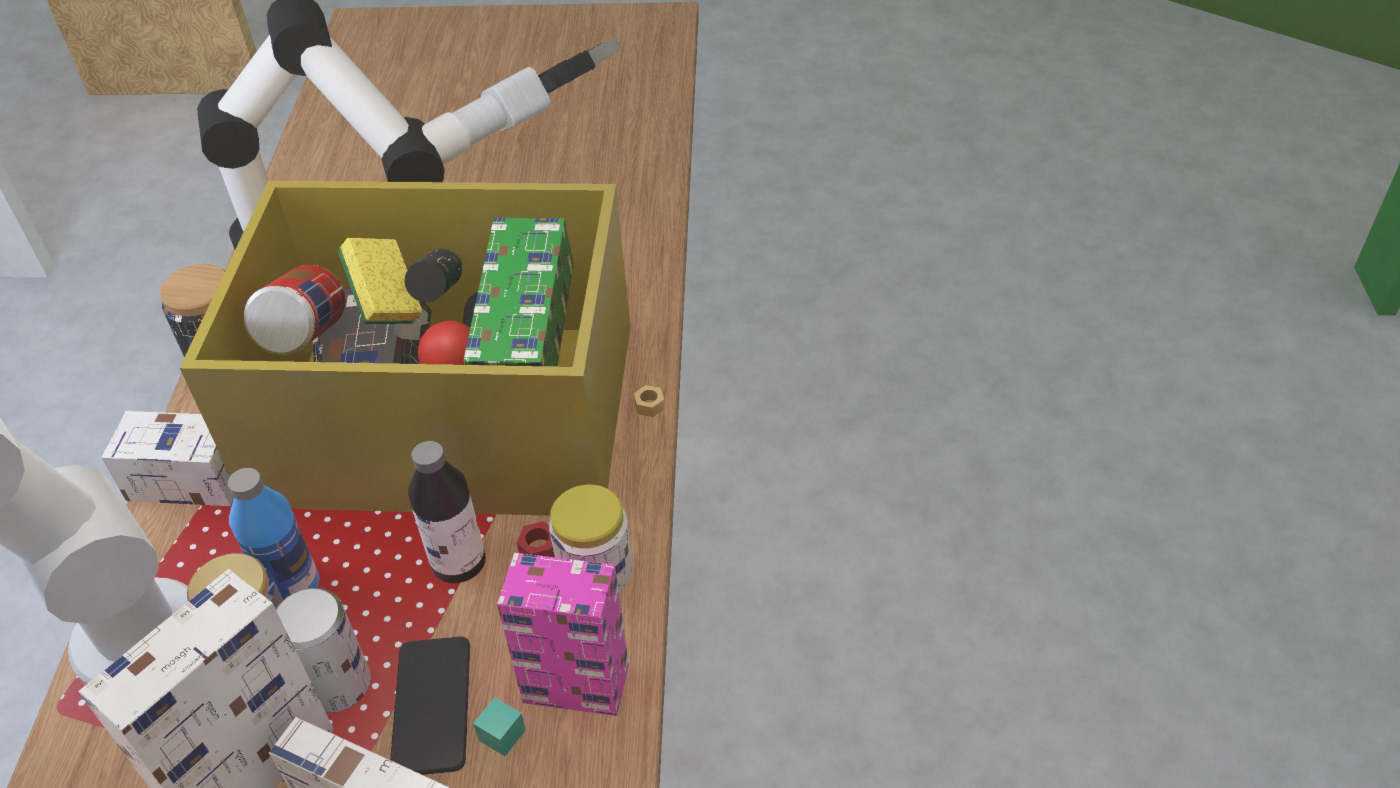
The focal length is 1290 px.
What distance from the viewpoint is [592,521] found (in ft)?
4.166

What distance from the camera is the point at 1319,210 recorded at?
2.690 metres

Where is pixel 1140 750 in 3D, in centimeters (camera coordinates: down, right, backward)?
(51.7, 63.8, -187.2)

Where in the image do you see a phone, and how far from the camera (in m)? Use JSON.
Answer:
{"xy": [431, 705], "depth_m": 1.242}

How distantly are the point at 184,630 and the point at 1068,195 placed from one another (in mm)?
2168

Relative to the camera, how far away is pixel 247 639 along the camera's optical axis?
3.524 ft

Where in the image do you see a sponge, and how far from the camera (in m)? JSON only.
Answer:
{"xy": [378, 281], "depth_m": 1.367}

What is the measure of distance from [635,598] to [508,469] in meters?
0.189

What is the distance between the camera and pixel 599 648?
1151mm

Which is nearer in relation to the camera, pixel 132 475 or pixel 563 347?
pixel 132 475

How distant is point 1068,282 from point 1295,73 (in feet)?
3.196

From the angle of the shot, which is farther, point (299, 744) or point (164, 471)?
point (164, 471)

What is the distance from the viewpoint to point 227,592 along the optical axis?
108.8cm

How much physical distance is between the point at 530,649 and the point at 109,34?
8.088ft

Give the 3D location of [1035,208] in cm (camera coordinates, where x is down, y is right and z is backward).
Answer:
(-39.2, 70.8, -272.7)

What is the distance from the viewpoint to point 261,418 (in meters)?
1.317

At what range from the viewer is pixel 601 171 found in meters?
1.829

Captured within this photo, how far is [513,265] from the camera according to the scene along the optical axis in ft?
4.441

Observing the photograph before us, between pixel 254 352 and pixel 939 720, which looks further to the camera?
pixel 939 720
